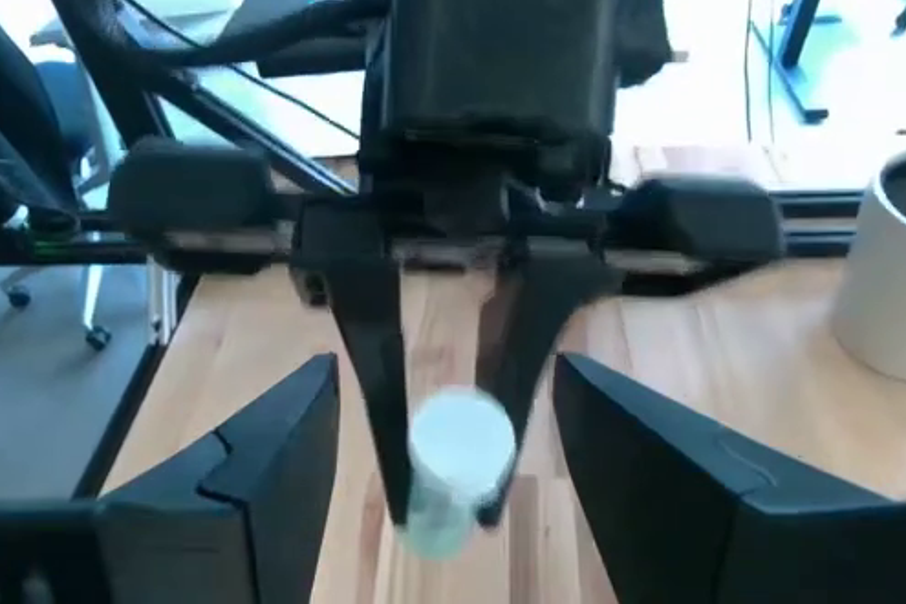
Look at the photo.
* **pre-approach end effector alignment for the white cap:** 0.4 centimeters to the right / 3.1 centimeters down
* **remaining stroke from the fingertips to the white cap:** 2.8 centimeters
